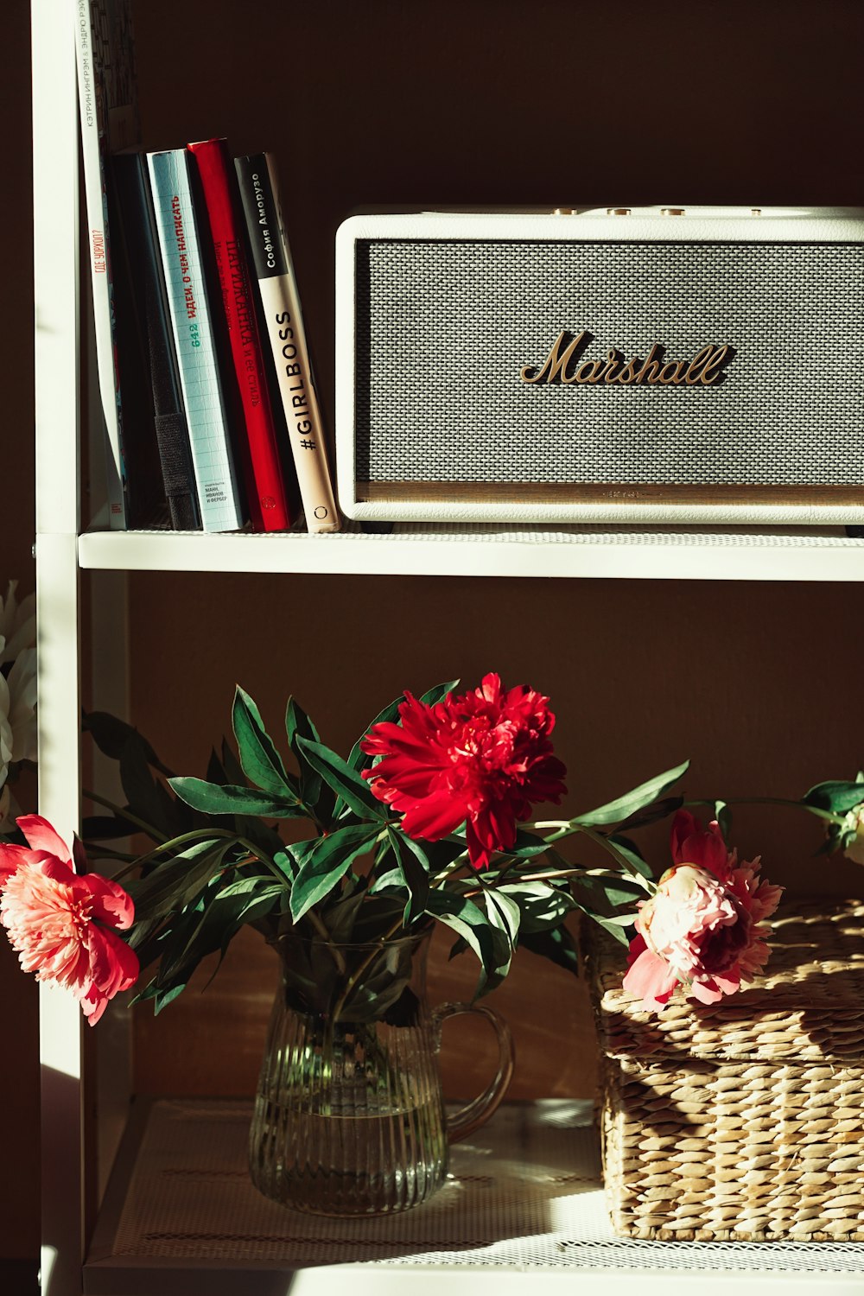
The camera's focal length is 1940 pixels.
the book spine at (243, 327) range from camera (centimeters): 111
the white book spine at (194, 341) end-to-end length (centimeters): 22
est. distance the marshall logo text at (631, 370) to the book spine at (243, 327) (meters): 0.22
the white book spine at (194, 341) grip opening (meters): 0.02
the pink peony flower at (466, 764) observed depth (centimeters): 102
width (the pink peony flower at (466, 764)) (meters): 0.10
